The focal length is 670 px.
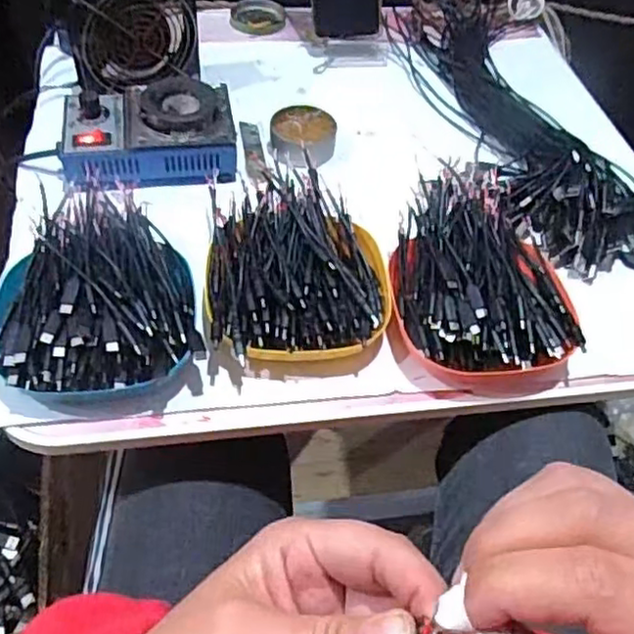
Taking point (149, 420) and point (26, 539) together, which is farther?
point (26, 539)

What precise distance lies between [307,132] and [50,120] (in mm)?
254

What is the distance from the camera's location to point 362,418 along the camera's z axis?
0.481 metres

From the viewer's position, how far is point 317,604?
23.2 centimetres

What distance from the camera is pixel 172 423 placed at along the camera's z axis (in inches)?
18.03

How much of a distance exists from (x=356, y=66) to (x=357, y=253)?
330mm

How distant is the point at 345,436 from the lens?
1039 mm

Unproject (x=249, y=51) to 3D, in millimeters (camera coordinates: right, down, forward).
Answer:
(-78, -303, 766)

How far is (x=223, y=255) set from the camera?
0.512 meters

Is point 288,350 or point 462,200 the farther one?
point 462,200

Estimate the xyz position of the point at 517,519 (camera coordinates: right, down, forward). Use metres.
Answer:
(0.056, 0.057, 0.189)

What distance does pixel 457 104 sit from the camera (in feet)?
2.333

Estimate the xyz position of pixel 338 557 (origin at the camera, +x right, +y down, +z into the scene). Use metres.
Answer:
(0.007, 0.081, 0.226)

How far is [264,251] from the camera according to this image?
1.667 ft

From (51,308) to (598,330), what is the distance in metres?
0.419

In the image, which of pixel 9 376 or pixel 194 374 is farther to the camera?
pixel 194 374

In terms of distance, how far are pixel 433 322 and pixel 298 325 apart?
0.097 meters

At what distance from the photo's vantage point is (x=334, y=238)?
1.715 ft

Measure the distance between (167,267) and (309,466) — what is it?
560 mm

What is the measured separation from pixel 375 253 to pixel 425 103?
262 mm

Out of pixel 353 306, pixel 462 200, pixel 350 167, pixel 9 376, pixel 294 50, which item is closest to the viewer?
pixel 9 376

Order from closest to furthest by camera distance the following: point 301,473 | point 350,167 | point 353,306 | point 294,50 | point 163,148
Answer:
point 353,306
point 163,148
point 350,167
point 294,50
point 301,473

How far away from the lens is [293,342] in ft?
1.524
